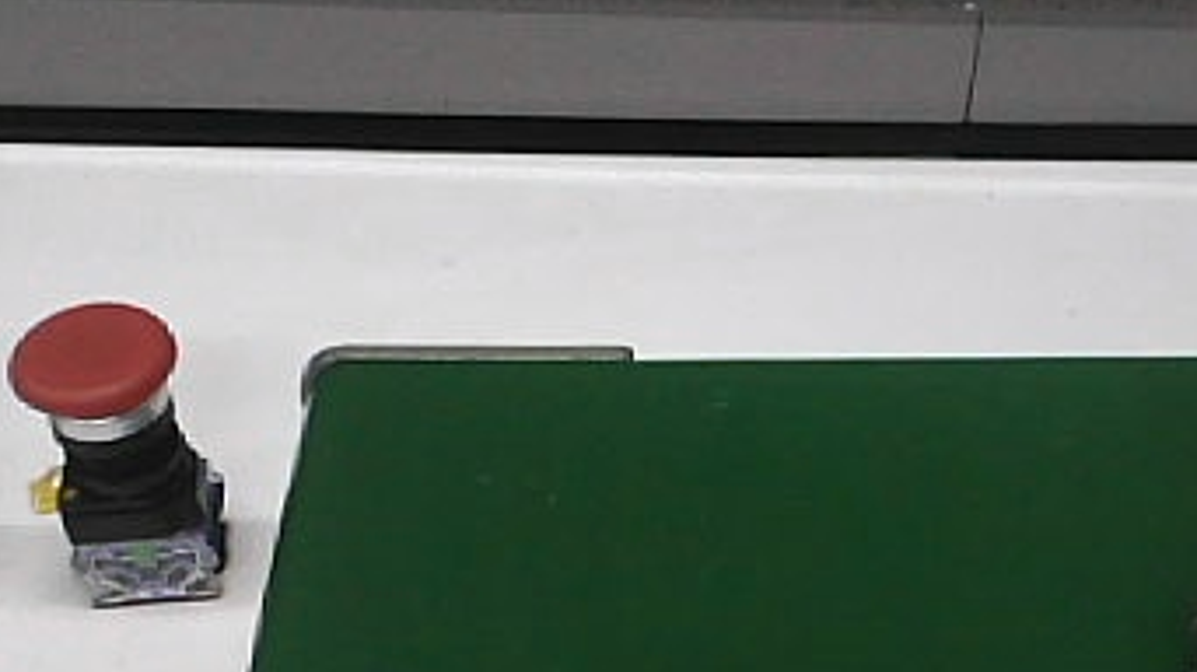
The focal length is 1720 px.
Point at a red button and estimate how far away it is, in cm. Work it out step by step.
Pixel: (96, 358)
Edges: (16, 387), (169, 336)
Size in pixels = sqrt((169 - 16)**2 + (387 - 336)**2) = 161 px
Physical size ~ 3.6 cm
Distance from the camera = focal length * physical size / size in pixels = 1720 * 3.6 / 161 = 38.5 cm
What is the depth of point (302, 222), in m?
0.56
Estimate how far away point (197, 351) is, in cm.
52.2
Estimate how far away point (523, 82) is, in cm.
57.9
